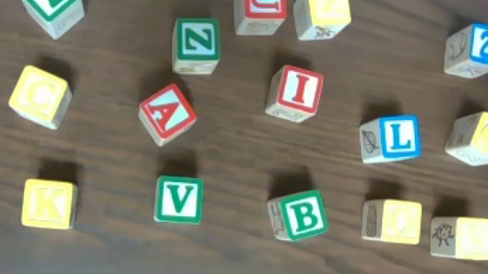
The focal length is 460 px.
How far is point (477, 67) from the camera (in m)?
0.351
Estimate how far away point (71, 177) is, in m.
0.329
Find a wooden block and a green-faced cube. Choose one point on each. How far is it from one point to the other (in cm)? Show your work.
Wooden block: pixel (298, 84), depth ≈ 32.3 cm
Green-faced cube: pixel (198, 33), depth ≈ 31.5 cm
Offset in the image plane ≈ 7.8 cm
Depth offset = 32.3 - 31.5 = 0.8 cm
Total distance = √(offset in the image plane² + depth offset²) = √(7.8² + 0.8²) = 7.8 cm
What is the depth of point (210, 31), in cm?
31.6
